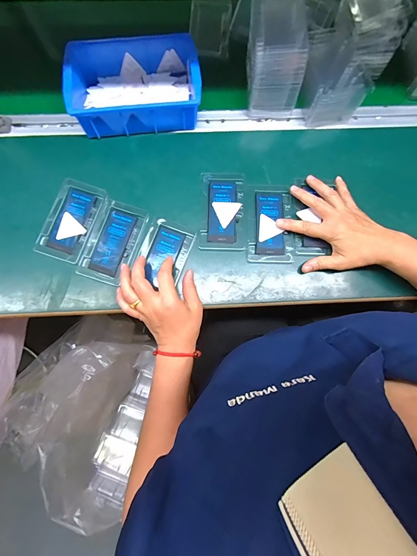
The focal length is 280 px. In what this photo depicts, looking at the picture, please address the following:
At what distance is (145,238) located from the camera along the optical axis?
1.445 feet

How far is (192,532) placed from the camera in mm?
153

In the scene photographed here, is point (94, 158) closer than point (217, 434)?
No

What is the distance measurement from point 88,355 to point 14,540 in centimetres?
109.3

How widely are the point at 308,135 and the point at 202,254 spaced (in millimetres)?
275

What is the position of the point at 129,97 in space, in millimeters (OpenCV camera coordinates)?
(-134, -309, 474)

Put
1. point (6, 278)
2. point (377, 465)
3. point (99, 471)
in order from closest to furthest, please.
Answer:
point (377, 465)
point (6, 278)
point (99, 471)

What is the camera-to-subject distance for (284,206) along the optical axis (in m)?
0.454

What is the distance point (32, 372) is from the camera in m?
0.694

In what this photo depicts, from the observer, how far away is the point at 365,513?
0.126 metres

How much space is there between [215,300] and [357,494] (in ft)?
1.039

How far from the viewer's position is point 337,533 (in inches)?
4.97

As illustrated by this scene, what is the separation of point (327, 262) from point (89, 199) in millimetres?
382

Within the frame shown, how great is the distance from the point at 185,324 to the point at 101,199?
9.54 inches

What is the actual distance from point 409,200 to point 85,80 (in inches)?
22.90

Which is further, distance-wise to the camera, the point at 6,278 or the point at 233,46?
the point at 233,46

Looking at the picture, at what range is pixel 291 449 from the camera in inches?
6.81

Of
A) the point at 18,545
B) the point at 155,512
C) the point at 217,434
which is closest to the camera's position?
the point at 155,512

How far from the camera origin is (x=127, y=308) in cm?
39.7

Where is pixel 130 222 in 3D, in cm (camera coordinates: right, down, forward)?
(-12.3, -8.8, 44.3)

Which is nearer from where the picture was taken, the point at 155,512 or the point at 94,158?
the point at 155,512

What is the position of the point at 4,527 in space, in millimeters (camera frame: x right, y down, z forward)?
(-769, 939, 1085)

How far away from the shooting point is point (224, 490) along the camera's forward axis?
0.167 meters
